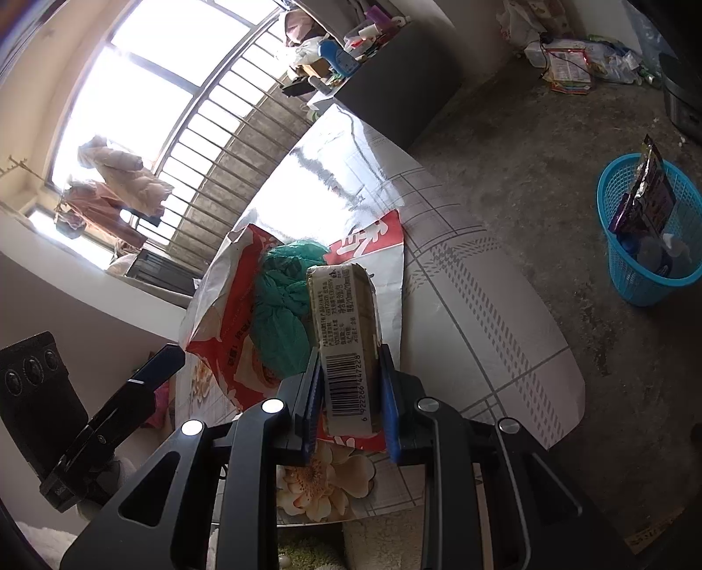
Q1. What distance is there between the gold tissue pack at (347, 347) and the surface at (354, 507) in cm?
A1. 11.8

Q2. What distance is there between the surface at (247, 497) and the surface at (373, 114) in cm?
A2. 116.1

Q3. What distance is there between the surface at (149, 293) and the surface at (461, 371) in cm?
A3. 183.1

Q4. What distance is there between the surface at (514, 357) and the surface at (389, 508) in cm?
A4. 11.0

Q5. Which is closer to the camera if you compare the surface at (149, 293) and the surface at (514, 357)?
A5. surface at (514, 357)

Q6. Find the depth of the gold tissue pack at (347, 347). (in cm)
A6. 10.9

